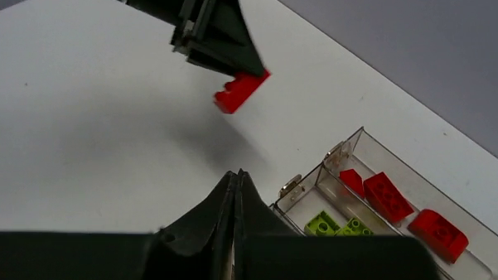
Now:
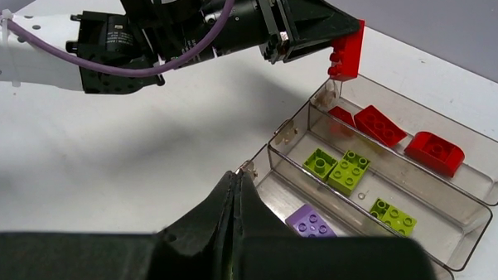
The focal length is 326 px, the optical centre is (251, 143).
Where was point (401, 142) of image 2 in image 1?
[407, 217]
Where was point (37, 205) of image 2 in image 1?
[27, 219]
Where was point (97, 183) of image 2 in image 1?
[92, 205]
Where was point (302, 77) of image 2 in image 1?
[316, 126]
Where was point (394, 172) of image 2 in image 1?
hidden
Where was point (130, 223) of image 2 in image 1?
hidden
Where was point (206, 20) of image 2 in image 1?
moved
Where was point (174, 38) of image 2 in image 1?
moved
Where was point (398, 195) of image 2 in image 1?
hidden
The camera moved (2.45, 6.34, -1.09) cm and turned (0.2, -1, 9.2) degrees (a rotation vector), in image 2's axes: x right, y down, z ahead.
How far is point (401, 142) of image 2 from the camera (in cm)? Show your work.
Match in image 1: (407, 217)
Lens distortion: small
Corrected for the turn = (407, 217) rotated by (-0.2, 1, -9.2) degrees = (424, 192)
Parallax in y = 192 - 142 = 50 px
Pixels from centre = 192 - 143 = 49 px
Depth = (focal length * move down - pixels from centre * move ahead) / parallax = (326 * 6.34 - 49 * (-1.09)) / 50 = (2066.84 - (-53.41)) / 50 = 2120.25 / 50 = 42.4 cm
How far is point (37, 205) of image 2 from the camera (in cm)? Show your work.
Match in image 1: (27, 219)
Lens distortion: small
Corrected for the turn = (27, 219) rotated by (-0.2, 1, -9.2) degrees = (50, 253)
Parallax in y = 253 - 205 = 48 px
Pixels from centre = 253 - 143 = 110 px
Depth = (focal length * move down - pixels from centre * move ahead) / parallax = (326 * 6.34 - 110 * (-1.09)) / 48 = (2066.84 - (-119.9)) / 48 = 2186.74 / 48 = 45.6 cm
